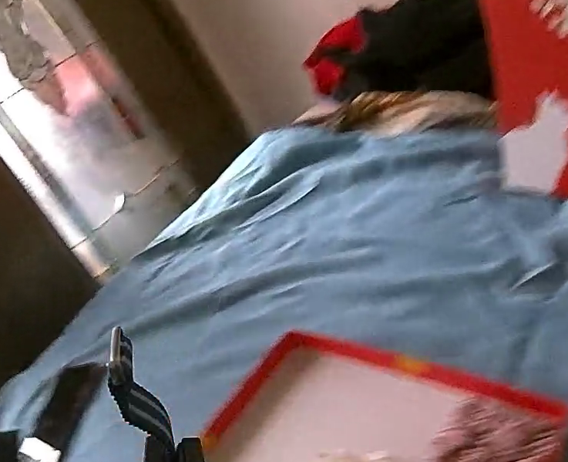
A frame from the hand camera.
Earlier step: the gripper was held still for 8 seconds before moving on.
Question: Estimate the real-world distance between the box at <249, 379> and the spot at pixel <178, 344>. Give it in millimeters. A rough figure will do. Number only.
Answer: 145

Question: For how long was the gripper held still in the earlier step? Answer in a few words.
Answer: For 8 seconds

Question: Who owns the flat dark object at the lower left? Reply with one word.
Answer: Unknown

Question: How much distance separates the camera from the spot at pixel <17, 222> (millimeters)? A rough figure will do. Number only.
Answer: 891

Question: Which object, the spot at pixel <423, 162> or the box at <249, 379>, has more distance to the camera?
Answer: spot at pixel <423, 162>

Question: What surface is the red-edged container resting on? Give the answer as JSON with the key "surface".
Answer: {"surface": "blue cloth"}

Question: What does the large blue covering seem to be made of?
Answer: It seems to be made of soft, wrinkled fabric.

